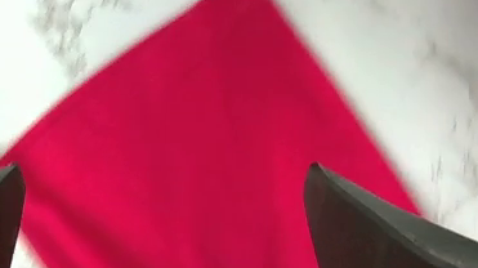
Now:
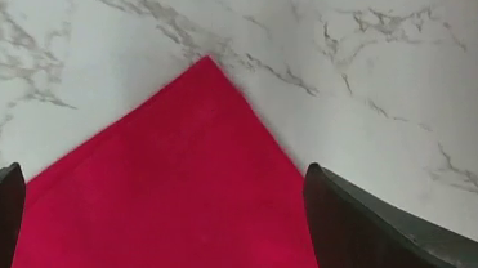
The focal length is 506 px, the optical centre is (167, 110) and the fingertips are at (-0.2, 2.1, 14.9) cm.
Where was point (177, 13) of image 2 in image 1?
out of view
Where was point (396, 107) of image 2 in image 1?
[392, 7]
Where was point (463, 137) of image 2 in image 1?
[446, 30]
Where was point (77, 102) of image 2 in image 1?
[141, 4]
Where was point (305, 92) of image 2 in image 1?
out of view
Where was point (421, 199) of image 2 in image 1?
[412, 81]
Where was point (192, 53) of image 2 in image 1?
out of view
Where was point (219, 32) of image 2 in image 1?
out of view
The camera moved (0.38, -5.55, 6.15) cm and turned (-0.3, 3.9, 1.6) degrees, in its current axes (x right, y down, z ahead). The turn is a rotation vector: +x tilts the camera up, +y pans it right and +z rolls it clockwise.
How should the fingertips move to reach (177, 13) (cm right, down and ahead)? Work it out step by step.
In image 1: out of view, so can't triangulate
Estimated depth ≈ 20.9 cm
Right of the camera = (x - centre x) · depth / focal length = (177 - 167) · 20.9 / 506 = 0.4 cm
Down from the camera = (y - centre y) · depth / focal length = (13 - 110) · 20.9 / 506 = -4.0 cm
From the fingertips = (right, down, depth) - fingertips = (0.4, -4.0, 20.9) - (-0.2, 2.1, 14.9) = (0.6, -6.1, 6.0) cm
Between the fingers? no
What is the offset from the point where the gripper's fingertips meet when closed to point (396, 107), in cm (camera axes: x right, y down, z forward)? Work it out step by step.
In image 1: (392, 7)
Lens distortion: small
Corrected for the turn = (392, 7) rotated by (0.3, -3.9, -1.6) degrees = (349, 1)
Parallax in y = 1 - 107 = -106 px
Pixels from centre = 1 - 110 = -109 px
Depth = (focal length · move down - pixels from centre · move ahead) / parallax = (506 · (-5.55) - (-109) · 6.15) / (-106) = (-2808.3 - (-670.35)) / (-106) = -2137.95 / (-106) = 20.2 cm
Right of the camera = (x - centre x) · depth / focal length = (396 - 167) · 20.2 / 506 = 9.1 cm
Down from the camera = (y - centre y) · depth / focal length = (107 - 110) · 20.2 / 506 = -0.1 cm
From the fingertips = (right, down, depth) - fingertips = (9.1, -0.1, 20.2) - (-0.2, 2.1, 14.9) = (9.3, -2.2, 5.3) cm
Between the fingers? no
